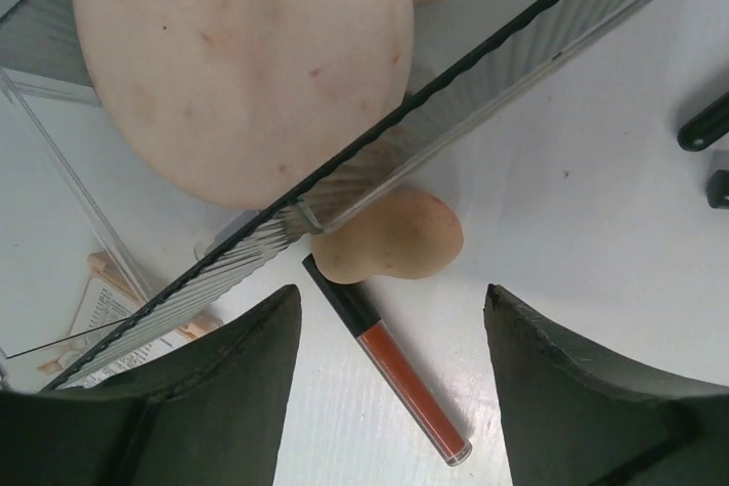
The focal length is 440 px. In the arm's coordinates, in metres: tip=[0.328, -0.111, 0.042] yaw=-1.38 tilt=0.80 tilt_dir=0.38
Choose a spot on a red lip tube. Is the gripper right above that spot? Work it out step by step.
Red lip tube: pixel (356, 311)
Spot straight below the gripper: (408, 278)
Gap right in the picture ≈ -0.020 m
Gap up in the picture ≈ -0.012 m
Picture right, in the arm's axes = (cos(yaw), sin(yaw)) = (cos(-1.38), sin(-1.38)) = (0.190, -0.982)
Picture up, in the arm's axes = (-sin(yaw), cos(yaw)) = (0.982, 0.190)
Move = gap right * picture right + gap up * picture up = -0.020 * (0.190, -0.982) + (-0.012) * (0.982, 0.190) = (-0.016, 0.017) m
Goal = tip + move = (0.328, -0.111) + (-0.016, 0.017) = (0.312, -0.094) m
Length of the move = sqrt((-0.016)^2 + 0.017^2) = 0.023 m
Lined up (within 0.02 m)? 0.023 >= 0.02, so no
